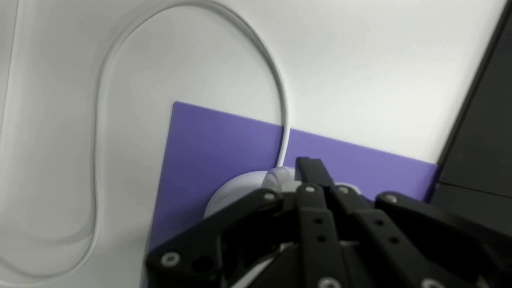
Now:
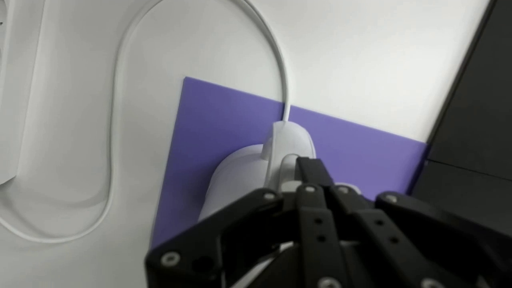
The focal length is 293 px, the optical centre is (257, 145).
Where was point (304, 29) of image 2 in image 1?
[303, 47]
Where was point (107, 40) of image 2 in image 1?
[87, 64]
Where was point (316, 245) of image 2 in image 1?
on the gripper
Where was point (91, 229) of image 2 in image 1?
[76, 268]
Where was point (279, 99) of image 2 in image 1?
[278, 122]
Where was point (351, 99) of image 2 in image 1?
[355, 121]
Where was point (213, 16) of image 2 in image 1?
[204, 35]
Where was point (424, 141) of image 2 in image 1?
[434, 163]
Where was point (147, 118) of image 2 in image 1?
[134, 147]
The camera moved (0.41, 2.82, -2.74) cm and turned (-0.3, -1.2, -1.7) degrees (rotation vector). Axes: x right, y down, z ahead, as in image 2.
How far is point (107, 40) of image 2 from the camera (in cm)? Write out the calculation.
In image 1: (87, 64)
Lens distortion: small
Corrected for the turn = (87, 64) rotated by (0.3, 1.2, 1.7) degrees = (97, 58)
Disparity in y = 58 - 40 = 18 px
Pixels from centre = 58 - 145 = -87 px
Depth = (focal length * move down - pixels from centre * move ahead) / disparity = (293 * 2.82 - (-87) * (-2.74)) / 18 = (826.26 - 238.38) / 18 = 587.88 / 18 = 32.7 cm
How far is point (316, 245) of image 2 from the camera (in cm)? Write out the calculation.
In image 1: it moves with the camera, so can't triangulate
Depth by eye ≈ 8.5 cm
